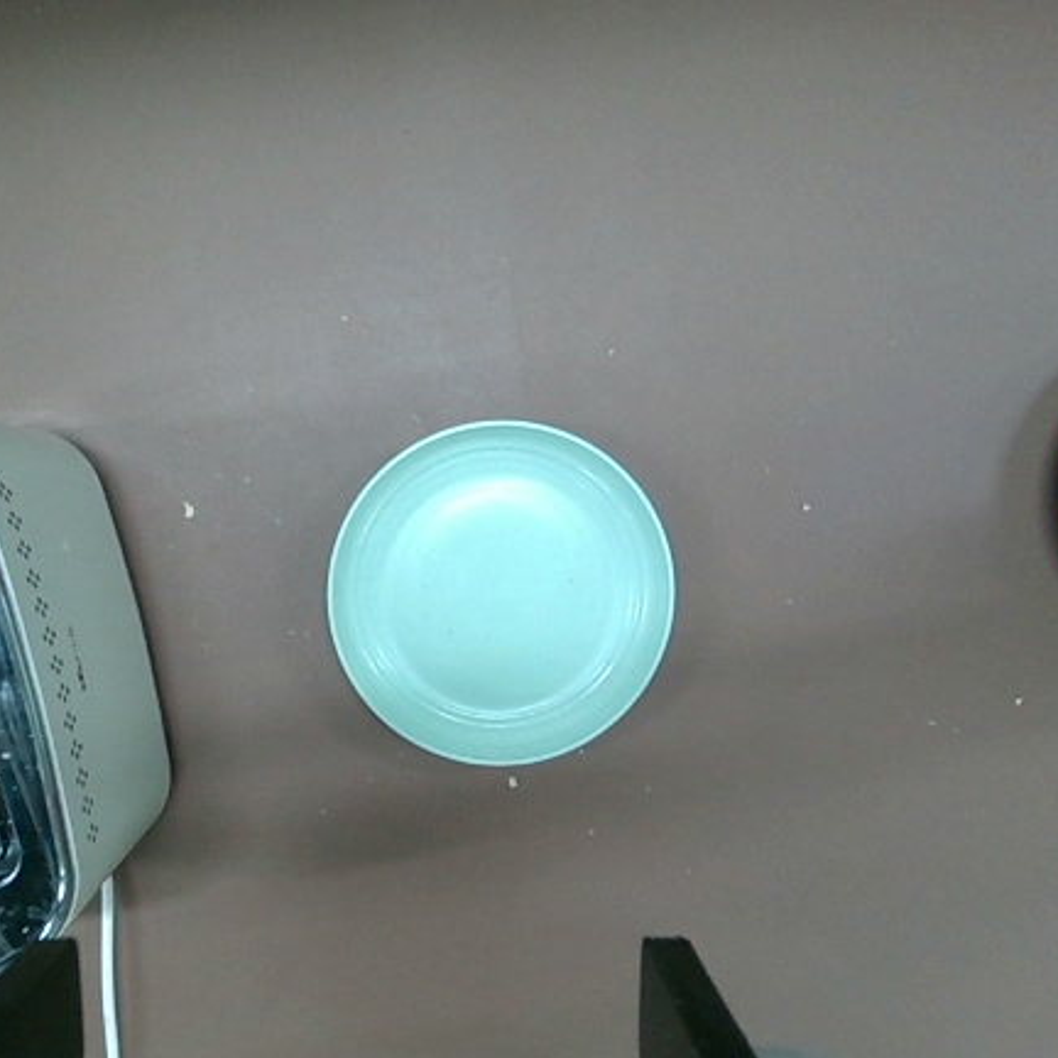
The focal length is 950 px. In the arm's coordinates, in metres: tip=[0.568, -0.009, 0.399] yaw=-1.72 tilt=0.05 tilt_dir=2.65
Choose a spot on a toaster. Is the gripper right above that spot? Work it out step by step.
Toaster: at (86, 662)
Where the gripper would land: (418, 613)
Error right in the picture: about -0.156 m
Error up in the picture: about -0.003 m
Picture right, in the arm's axes = (cos(yaw), sin(yaw)) = (cos(-1.72), sin(-1.72)) = (-0.149, -0.989)
Picture up, in the arm's axes = (-sin(yaw), cos(yaw)) = (0.989, -0.149)
Move = error right * picture right + error up * picture up = -0.156 * (-0.149, -0.989) + (-0.003) * (0.989, -0.149) = (0.020, 0.155) m
Target = tip + move = (0.568, -0.009) + (0.020, 0.155) = (0.588, 0.146) m
Length of the move = sqrt(0.020^2 + 0.155^2) = 0.156 m
Lined up (within 0.02 m)? 0.156 >= 0.02, so no
